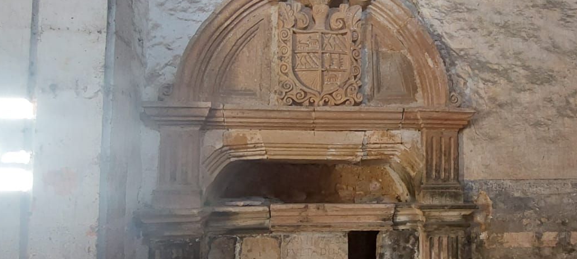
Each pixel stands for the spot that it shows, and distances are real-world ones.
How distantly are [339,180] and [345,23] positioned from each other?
152 cm

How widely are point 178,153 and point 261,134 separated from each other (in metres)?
0.63

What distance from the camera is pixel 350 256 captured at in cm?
389

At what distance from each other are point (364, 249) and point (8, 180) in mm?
2842

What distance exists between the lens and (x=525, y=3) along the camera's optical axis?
3337 mm

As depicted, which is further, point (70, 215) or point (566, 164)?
point (566, 164)

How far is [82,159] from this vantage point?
259 centimetres

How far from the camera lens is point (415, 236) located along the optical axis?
10.4ft

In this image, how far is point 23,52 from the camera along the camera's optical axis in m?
2.64

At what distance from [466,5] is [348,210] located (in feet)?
6.75

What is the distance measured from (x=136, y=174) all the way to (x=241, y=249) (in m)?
0.95

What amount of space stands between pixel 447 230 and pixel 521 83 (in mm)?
1449

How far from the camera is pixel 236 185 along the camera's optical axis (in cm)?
387

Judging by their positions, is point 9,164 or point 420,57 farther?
point 420,57

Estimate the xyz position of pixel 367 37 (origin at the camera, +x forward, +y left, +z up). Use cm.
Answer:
(336, -68, 78)

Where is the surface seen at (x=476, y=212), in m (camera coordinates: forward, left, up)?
(3.15, -1.59, -0.70)

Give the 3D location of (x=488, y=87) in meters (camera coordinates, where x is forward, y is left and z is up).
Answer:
(3.24, -1.72, 0.37)

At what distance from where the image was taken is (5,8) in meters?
2.68

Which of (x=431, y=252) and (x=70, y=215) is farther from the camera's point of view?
(x=431, y=252)

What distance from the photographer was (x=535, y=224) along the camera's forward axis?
312cm

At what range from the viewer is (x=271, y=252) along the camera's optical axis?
3198 mm
